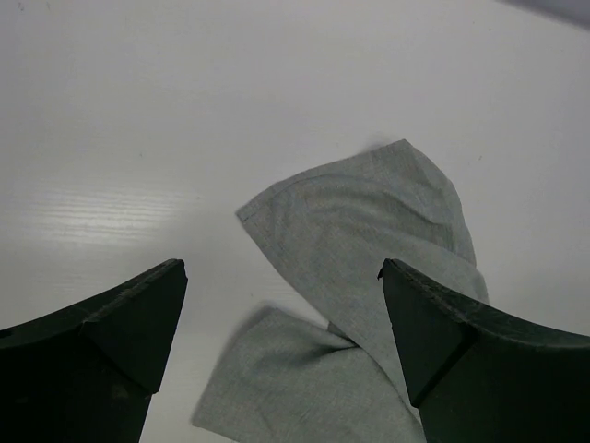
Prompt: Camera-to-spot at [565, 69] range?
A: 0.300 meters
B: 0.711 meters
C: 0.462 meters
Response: C

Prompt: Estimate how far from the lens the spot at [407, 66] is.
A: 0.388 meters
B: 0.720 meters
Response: A

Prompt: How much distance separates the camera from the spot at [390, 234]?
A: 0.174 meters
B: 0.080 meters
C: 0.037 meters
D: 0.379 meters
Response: D

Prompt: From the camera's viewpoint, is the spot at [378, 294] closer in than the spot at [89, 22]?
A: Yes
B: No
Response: B

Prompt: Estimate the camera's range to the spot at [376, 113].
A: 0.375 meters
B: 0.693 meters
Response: A

